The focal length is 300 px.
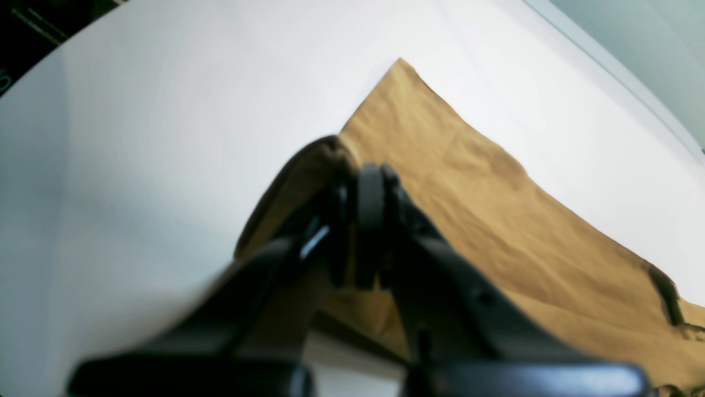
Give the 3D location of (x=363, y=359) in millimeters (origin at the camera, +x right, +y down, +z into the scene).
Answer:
(3, 110, 208)

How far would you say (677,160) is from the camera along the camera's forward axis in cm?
49.3

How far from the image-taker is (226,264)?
0.662 ft

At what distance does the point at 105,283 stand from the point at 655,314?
0.53 m

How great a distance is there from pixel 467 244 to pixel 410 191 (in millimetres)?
73

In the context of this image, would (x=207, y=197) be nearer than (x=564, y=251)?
Yes

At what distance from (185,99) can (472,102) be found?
300 mm

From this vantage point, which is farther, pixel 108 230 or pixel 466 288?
pixel 108 230

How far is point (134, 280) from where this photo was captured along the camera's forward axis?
0.18m

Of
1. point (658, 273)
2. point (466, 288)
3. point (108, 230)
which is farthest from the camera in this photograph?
point (658, 273)

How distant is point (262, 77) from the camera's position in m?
0.27

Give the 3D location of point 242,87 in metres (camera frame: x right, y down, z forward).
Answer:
(-0.100, -0.098, 0.259)

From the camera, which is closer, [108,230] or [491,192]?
[108,230]

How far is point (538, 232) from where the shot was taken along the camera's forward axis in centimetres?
31.9

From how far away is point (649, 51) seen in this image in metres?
0.51

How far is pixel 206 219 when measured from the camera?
0.21m

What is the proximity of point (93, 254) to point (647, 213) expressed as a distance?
1.956 feet

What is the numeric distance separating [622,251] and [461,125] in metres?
0.25

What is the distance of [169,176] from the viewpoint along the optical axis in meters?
0.21

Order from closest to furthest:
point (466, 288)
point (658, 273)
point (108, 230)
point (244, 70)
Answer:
point (466, 288), point (108, 230), point (244, 70), point (658, 273)

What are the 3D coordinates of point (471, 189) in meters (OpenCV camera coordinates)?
(0.115, -0.013, 0.305)

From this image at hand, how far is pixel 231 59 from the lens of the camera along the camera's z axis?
266mm

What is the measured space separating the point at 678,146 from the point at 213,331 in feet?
2.49
